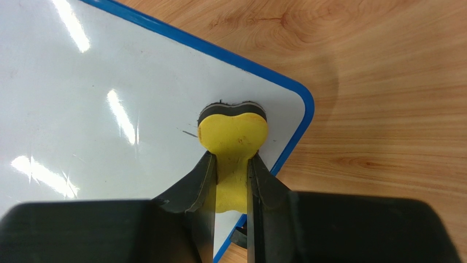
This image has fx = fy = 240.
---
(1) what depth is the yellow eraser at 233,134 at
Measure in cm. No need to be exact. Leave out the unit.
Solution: 13
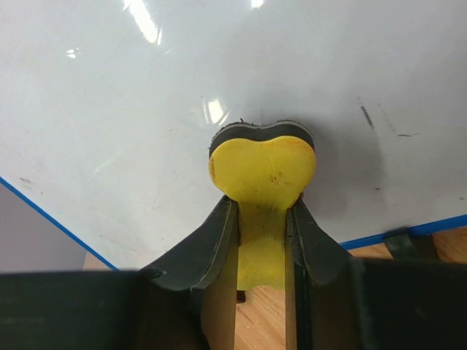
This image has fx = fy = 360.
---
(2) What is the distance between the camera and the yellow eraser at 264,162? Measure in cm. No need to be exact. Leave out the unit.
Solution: 12
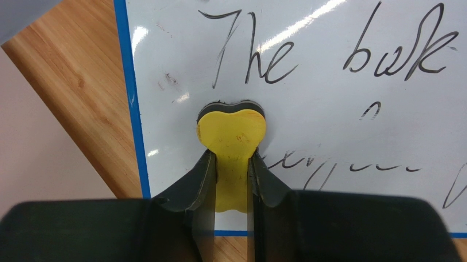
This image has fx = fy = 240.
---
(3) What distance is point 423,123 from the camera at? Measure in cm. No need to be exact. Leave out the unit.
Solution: 15
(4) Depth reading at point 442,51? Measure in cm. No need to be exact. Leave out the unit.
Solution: 13
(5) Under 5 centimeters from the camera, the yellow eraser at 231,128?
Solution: No.
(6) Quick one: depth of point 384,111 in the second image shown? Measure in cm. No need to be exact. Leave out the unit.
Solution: 13
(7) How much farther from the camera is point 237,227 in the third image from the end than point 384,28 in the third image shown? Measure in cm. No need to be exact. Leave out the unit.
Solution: 6
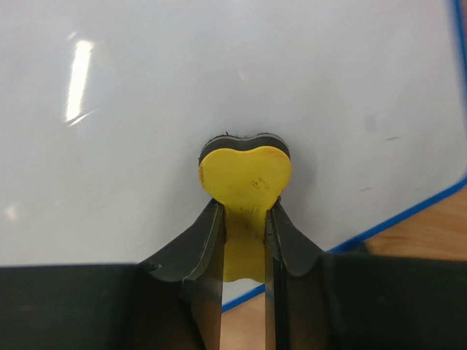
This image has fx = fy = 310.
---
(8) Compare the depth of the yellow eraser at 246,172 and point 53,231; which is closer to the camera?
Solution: yellow eraser at 246,172
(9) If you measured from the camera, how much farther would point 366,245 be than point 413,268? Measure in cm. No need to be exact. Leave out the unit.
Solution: 15
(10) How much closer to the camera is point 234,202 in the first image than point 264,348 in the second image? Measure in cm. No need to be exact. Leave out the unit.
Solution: 11
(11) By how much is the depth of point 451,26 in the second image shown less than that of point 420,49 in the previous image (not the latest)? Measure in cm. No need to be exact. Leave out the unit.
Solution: 2
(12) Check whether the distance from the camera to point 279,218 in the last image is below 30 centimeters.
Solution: Yes.
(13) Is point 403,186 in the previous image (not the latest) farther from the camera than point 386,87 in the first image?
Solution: Yes.
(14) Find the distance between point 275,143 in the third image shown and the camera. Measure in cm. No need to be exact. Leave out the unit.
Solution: 15
